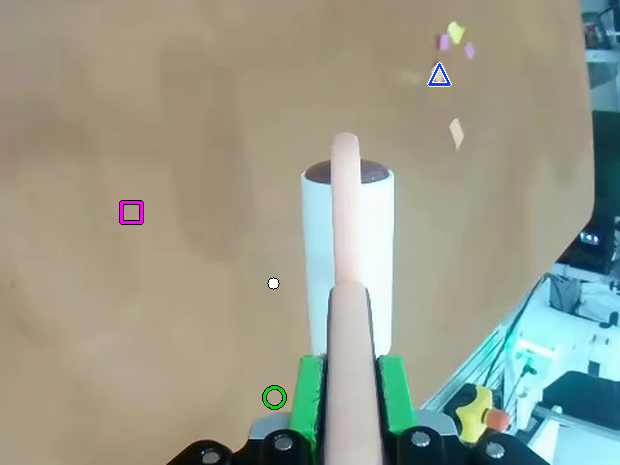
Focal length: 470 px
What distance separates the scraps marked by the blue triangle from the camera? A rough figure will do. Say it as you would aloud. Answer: Forty-seven centimetres
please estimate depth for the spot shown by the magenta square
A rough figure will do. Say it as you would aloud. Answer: Twenty-eight centimetres
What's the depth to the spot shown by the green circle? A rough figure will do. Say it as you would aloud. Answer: Thirty-eight centimetres
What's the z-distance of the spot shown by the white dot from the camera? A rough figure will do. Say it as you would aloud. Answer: Thirty-six centimetres
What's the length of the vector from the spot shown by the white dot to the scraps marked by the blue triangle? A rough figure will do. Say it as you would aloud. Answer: Twenty-nine centimetres
